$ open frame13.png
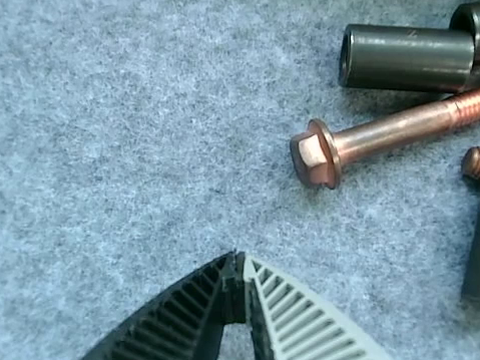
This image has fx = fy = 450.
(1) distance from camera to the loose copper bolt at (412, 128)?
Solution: 12.4 centimeters
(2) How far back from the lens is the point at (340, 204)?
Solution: 13.2 centimeters
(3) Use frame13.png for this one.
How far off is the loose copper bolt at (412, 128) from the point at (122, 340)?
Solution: 9.1 centimeters
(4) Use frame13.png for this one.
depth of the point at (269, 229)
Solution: 13.2 centimeters
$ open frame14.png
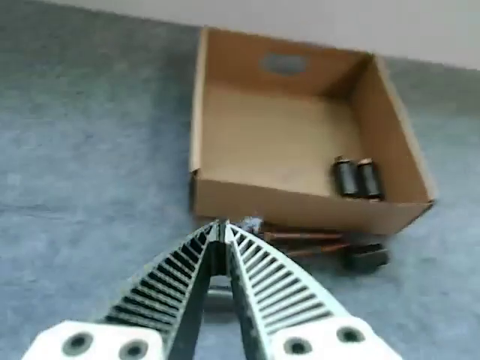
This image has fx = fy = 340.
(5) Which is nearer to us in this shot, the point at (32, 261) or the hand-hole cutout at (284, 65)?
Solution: The point at (32, 261)
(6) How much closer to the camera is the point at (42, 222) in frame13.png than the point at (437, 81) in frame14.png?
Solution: 29.4 centimeters
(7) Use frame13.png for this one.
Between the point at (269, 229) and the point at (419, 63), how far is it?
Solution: 6.1 centimeters
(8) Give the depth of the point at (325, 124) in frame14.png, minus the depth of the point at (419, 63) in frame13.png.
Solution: 24.2 centimeters
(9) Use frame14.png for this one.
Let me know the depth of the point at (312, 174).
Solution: 32.3 centimeters
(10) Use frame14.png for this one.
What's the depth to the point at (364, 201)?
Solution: 24.0 centimeters
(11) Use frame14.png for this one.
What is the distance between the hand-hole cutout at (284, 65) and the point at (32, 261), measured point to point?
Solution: 32.4 centimeters
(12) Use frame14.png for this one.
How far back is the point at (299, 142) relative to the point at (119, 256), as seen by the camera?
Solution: 9.1 centimeters
